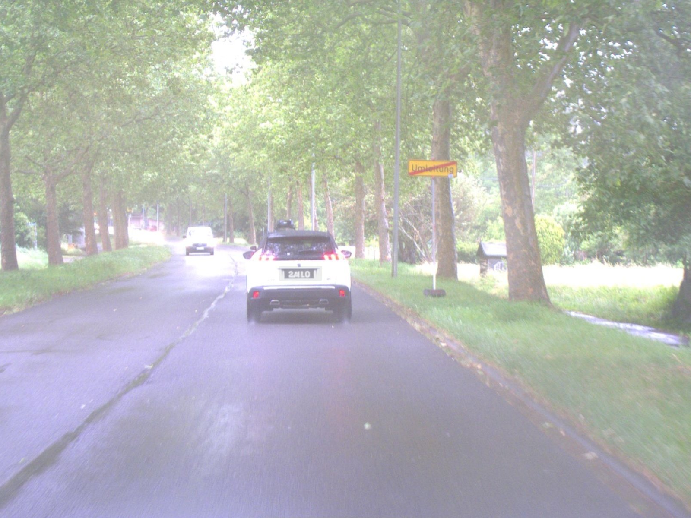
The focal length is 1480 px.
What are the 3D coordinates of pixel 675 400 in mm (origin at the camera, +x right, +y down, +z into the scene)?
(2660, 1139, 11954)

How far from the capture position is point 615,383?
13.4 metres

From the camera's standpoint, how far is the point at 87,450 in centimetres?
1044

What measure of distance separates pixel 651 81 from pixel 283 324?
28.7 feet

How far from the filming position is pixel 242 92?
7414 centimetres

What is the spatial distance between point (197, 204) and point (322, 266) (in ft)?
7.40

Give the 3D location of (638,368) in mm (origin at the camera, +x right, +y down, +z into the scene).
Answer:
(2851, 1064, 14423)

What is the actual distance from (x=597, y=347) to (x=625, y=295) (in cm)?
3775

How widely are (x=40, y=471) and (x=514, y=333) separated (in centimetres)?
1023

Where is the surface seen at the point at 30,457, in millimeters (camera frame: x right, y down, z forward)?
(-2135, 1338, 10045)

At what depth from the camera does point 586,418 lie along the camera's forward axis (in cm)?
1146

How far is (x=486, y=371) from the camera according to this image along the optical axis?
16362mm

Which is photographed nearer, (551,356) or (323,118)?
(551,356)

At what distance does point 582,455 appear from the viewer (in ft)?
33.5

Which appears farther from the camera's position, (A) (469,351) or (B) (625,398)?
(A) (469,351)

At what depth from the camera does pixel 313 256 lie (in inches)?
936

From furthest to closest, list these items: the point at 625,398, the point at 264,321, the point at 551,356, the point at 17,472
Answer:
1. the point at 264,321
2. the point at 551,356
3. the point at 625,398
4. the point at 17,472

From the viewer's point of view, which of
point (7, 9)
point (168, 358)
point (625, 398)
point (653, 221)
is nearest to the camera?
point (625, 398)

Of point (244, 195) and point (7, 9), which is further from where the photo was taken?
point (7, 9)

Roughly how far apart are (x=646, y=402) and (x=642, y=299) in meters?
41.1

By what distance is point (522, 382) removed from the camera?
48.0ft

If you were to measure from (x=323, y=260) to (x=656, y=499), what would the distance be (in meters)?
15.4

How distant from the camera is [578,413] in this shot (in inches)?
467
